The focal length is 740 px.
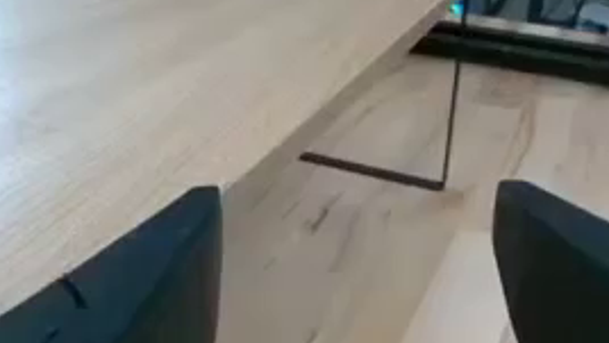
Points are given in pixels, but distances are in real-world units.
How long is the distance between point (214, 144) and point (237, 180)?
2.3 cm

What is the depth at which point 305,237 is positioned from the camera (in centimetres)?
45.2

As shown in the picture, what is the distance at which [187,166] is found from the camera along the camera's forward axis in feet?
0.670

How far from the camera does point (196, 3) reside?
361 millimetres

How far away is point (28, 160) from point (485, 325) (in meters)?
0.261

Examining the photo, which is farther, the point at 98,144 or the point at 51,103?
the point at 51,103

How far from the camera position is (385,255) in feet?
1.439

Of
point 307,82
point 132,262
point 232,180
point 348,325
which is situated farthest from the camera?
point 348,325

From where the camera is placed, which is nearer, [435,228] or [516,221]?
[516,221]

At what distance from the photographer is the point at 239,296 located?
397 mm

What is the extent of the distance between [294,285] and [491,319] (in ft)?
0.344

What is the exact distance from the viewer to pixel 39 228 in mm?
172

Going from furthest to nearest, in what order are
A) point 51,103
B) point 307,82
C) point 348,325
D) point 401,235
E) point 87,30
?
point 401,235 → point 348,325 → point 87,30 → point 307,82 → point 51,103

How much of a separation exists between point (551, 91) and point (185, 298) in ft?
2.185

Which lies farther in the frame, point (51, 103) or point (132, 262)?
point (51, 103)

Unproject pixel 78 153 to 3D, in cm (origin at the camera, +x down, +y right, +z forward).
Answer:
(-0.5, -6.5, 20.9)

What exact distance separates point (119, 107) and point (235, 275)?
19.1 centimetres

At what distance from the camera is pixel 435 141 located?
22.97 inches

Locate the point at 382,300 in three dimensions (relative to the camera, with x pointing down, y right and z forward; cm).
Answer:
(6.8, 4.1, 40.1)

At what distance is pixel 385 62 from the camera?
316 millimetres

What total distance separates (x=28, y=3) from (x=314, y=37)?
142 millimetres

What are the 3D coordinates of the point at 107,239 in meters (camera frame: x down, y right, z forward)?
(0.015, -0.045, 0.170)

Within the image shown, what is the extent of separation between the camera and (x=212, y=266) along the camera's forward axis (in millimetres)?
97
